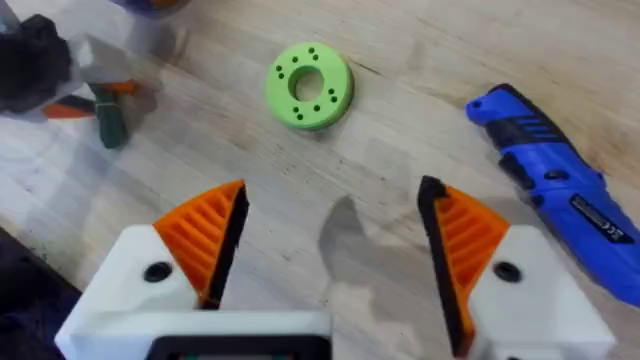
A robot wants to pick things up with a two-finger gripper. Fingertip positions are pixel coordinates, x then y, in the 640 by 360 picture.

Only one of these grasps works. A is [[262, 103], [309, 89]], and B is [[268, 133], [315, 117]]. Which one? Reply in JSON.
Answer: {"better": "A", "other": "finger_hits_object"}

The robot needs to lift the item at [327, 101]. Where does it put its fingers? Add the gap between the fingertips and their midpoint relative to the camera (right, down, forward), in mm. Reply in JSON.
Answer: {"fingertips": [[312, 87], [349, 53]], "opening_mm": 51, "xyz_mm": [7, -108, 377]}

